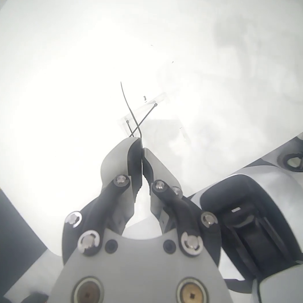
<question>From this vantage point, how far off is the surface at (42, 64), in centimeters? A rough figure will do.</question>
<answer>26 cm from the camera.</answer>
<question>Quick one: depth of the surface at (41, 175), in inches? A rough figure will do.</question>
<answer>Around 13 in.</answer>
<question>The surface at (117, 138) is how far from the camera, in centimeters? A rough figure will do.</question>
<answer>Maybe 28 cm.</answer>
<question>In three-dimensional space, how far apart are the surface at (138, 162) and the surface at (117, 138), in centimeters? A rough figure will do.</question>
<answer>Roughly 18 cm.</answer>
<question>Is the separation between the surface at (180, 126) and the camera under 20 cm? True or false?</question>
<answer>false</answer>
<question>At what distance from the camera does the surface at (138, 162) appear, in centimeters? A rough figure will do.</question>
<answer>The surface at (138, 162) sits about 11 cm away.</answer>
